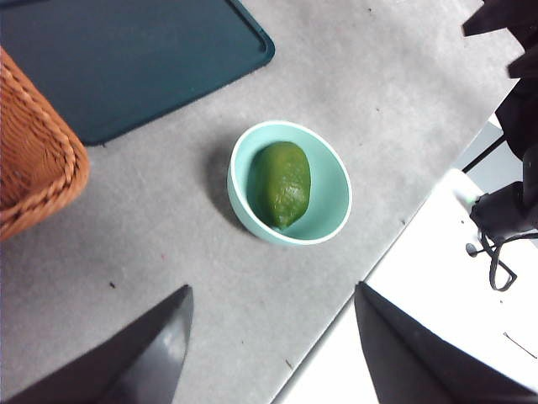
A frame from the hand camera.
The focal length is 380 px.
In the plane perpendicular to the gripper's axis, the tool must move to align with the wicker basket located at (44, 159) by 6.4 inches to the left and 0.2 inches up.
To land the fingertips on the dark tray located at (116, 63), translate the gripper 6.1 inches to the left, 2.6 inches up and 11.4 inches forward.
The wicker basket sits 10.6 inches from the camera.
